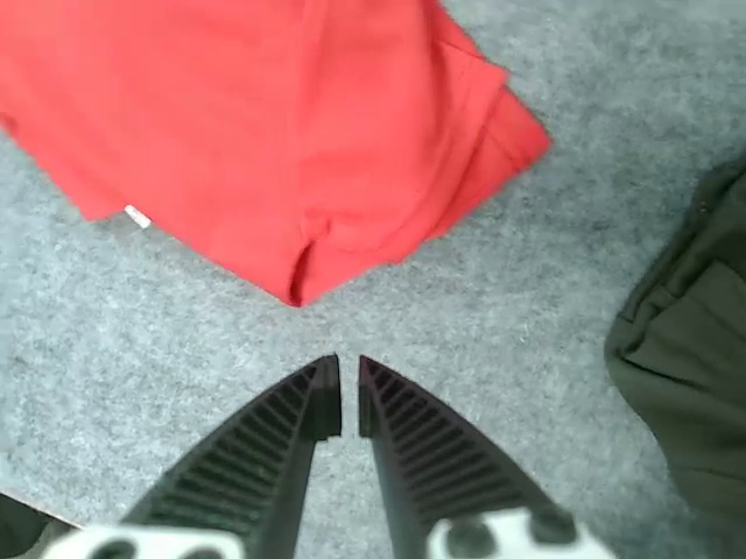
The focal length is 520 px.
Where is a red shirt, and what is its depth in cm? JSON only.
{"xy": [257, 129], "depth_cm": 20.7}
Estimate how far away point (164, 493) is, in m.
0.087
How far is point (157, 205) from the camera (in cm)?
22.1
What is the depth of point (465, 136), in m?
0.226
